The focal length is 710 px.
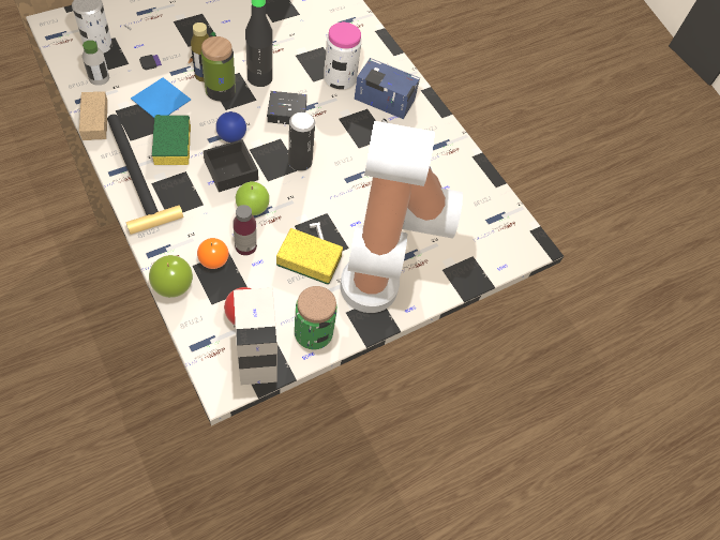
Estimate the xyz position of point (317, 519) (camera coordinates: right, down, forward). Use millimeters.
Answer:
(-122, 718, 2037)

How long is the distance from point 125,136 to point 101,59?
0.647 feet

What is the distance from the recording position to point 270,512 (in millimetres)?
2032

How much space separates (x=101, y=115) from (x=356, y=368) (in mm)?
1148

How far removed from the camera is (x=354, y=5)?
1.835m

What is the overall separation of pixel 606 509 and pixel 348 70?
1498 millimetres

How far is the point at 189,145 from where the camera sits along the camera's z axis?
1.524 meters

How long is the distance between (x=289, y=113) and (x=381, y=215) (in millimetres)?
524

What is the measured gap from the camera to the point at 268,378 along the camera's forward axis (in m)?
1.266

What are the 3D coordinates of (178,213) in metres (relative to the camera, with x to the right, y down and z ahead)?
(-0.368, -0.114, 1.423)

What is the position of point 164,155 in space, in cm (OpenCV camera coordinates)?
(-41.2, -24.0, 148.2)

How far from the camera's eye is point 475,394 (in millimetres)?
2287

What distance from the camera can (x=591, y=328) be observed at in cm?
246.0

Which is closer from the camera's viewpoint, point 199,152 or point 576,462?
point 199,152

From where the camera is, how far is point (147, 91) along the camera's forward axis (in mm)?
1608

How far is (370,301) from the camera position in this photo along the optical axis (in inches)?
53.21

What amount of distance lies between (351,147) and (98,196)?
1.128m

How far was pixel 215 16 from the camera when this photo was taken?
5.780 ft

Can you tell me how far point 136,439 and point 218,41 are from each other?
3.962 feet
